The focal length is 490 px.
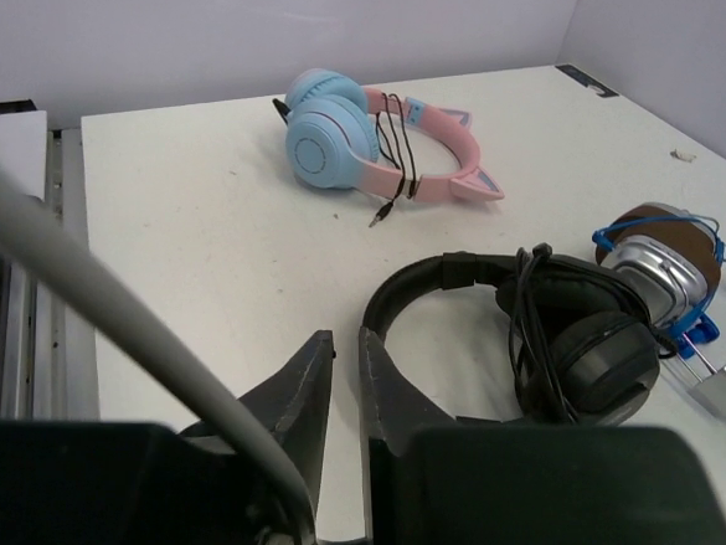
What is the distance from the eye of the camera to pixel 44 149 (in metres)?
0.487

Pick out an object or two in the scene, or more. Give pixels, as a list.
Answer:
- grey cable (89, 294)

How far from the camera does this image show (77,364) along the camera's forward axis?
326 millimetres

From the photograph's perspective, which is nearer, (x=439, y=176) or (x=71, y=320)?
(x=71, y=320)

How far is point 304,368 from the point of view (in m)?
0.110

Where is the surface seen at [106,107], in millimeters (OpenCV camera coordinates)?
(-300, -193, 571)

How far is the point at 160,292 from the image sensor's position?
0.367 meters

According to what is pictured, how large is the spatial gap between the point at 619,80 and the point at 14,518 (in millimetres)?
823

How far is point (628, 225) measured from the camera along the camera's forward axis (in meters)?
0.359

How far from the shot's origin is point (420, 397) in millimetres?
94

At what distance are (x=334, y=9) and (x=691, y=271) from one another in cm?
49.3

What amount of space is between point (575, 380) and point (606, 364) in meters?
0.019

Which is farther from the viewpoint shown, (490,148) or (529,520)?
(490,148)

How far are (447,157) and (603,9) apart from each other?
388mm

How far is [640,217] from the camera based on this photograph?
0.367 meters

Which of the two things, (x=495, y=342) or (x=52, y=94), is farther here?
(x=52, y=94)

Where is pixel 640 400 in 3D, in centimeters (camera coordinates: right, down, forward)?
(16.0, 7.3, 27.4)

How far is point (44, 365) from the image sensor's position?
0.327 meters
